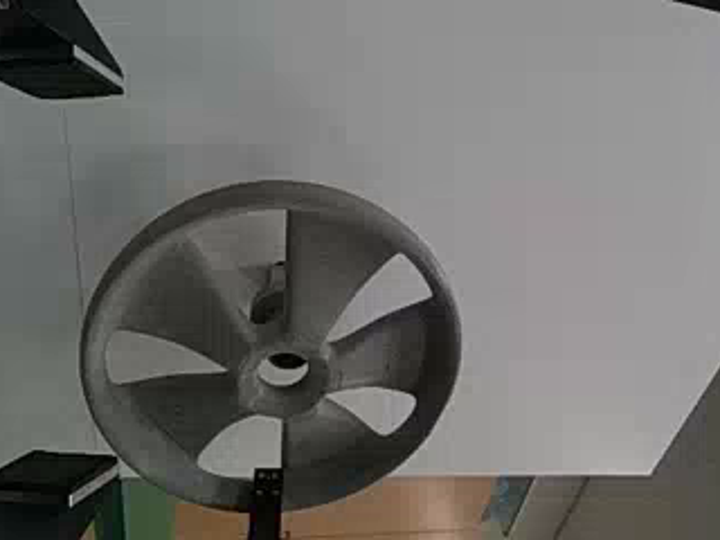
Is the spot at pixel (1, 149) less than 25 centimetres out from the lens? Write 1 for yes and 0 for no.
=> 0
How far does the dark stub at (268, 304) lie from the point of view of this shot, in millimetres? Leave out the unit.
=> 414
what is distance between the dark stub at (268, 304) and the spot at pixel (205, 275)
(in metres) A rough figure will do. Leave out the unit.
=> 0.08
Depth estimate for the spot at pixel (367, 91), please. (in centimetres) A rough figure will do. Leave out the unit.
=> 41
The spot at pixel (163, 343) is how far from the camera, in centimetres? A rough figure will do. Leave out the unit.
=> 50
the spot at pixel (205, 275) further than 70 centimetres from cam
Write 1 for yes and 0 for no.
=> 0
